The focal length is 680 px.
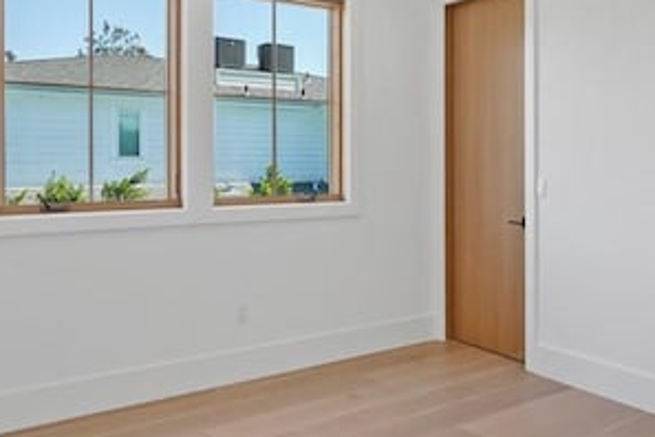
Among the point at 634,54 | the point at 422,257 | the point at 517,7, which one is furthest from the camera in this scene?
the point at 422,257

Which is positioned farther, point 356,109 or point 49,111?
point 356,109

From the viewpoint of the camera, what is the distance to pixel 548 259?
3.90 meters

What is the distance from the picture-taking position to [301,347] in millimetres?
4298

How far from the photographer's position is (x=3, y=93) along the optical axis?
3.50 metres

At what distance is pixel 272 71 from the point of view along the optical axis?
423 centimetres

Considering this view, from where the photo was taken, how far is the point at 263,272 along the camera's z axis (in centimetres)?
418

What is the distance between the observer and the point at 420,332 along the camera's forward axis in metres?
4.77

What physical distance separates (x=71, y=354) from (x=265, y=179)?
1.39 metres

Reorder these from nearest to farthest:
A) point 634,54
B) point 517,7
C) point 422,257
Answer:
point 634,54 → point 517,7 → point 422,257

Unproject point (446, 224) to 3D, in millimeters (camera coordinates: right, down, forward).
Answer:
(848, 35, 4758)

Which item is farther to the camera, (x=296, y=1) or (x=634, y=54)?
(x=296, y=1)

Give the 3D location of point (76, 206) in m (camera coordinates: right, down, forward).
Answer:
(-1.24, -0.08, 3.68)

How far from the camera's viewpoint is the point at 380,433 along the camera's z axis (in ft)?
10.8

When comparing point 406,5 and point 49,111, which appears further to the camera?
point 406,5

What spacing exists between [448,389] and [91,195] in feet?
7.07

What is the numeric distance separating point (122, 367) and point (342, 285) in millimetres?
1360

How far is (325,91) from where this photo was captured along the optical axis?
14.7 ft

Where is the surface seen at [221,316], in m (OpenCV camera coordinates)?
(-0.57, 0.54, 4.05)

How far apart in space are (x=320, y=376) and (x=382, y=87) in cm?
187

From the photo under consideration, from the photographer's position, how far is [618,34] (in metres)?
3.34

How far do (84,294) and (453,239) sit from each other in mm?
2330

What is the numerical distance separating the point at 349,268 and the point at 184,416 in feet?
4.45
